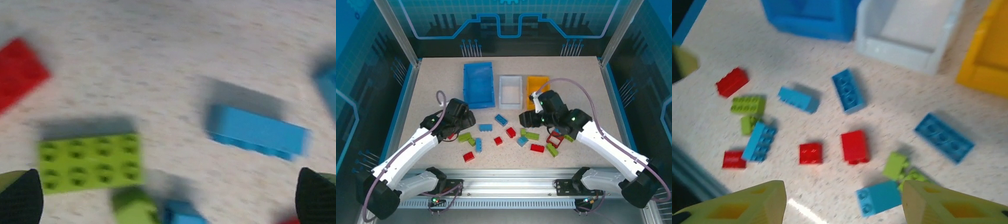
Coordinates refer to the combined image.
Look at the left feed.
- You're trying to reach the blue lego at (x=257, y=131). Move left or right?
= right
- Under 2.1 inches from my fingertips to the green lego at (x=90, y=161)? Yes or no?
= no
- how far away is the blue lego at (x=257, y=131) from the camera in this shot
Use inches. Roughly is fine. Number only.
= 9
